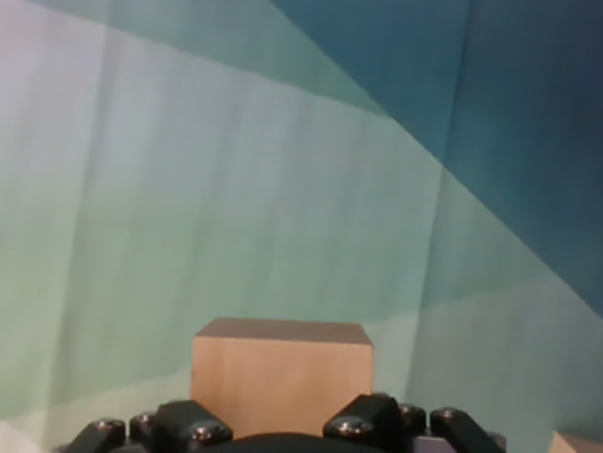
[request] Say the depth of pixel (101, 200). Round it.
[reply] 46 centimetres
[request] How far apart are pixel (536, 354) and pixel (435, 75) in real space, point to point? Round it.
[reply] 18 centimetres
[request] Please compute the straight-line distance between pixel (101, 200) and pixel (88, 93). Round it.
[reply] 7 centimetres
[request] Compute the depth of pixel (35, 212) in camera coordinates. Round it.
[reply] 46 centimetres
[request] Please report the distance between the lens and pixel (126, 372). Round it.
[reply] 46 centimetres
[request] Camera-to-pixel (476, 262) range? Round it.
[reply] 46 centimetres
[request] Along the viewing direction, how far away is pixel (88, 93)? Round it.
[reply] 45 centimetres
